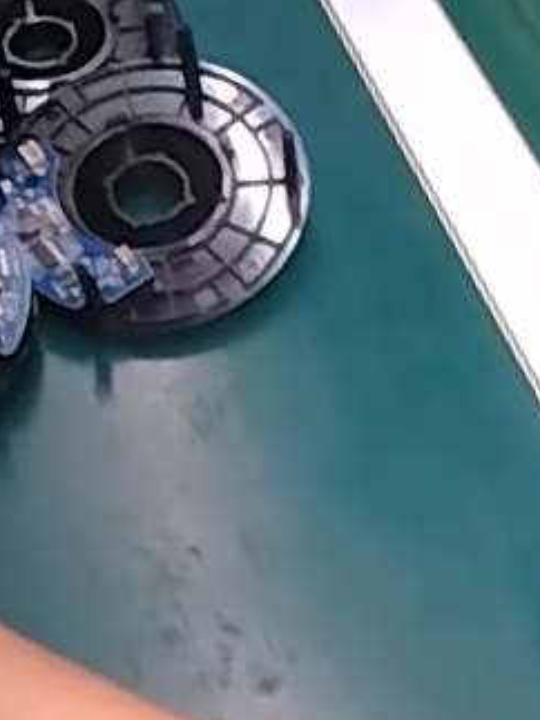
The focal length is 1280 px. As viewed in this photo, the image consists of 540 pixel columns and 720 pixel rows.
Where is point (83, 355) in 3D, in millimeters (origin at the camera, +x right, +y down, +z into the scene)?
(-61, -1, 416)

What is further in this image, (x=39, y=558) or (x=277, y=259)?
(x=277, y=259)

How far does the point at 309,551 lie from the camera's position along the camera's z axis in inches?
14.44

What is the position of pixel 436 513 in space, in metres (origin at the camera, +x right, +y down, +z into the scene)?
(0.047, 0.044, 0.370)

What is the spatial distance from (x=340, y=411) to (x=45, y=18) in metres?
0.19

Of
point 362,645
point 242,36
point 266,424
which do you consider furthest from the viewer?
point 242,36

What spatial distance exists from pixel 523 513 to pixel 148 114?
18.3 centimetres

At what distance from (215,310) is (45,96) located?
0.343 feet

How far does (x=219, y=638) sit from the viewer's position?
35.1 centimetres

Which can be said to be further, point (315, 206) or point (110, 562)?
point (315, 206)

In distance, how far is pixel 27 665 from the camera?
29.5 centimetres

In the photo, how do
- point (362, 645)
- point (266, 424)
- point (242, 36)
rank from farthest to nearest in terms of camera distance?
point (242, 36), point (266, 424), point (362, 645)

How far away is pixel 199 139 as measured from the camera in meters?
0.43

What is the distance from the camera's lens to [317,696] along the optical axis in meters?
0.34

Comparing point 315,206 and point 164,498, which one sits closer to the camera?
point 164,498

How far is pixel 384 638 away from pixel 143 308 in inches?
4.95

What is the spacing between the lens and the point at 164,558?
36.5 centimetres

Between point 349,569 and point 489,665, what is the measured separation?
0.149ft

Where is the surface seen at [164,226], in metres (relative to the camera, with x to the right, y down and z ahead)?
(-0.035, -0.044, 0.414)

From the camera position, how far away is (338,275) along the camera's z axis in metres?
0.42

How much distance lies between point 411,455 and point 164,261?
100mm

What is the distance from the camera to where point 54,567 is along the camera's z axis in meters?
0.37

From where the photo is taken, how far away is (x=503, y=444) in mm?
382
